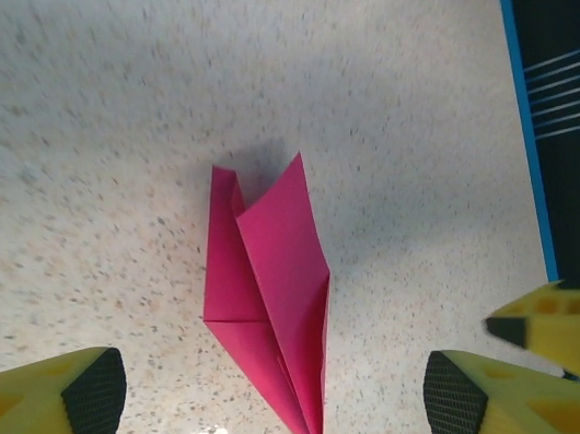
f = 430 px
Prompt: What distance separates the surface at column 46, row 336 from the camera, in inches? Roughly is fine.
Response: Approximately 8 in.

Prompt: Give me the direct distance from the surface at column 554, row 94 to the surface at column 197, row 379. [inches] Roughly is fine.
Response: Just about 27 in.

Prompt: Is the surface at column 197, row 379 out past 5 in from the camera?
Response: yes

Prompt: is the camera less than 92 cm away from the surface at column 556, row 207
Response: yes

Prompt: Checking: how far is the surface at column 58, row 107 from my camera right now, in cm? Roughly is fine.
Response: 21 cm or so.

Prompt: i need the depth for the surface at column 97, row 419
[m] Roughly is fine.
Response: Its depth is about 0.08 m.

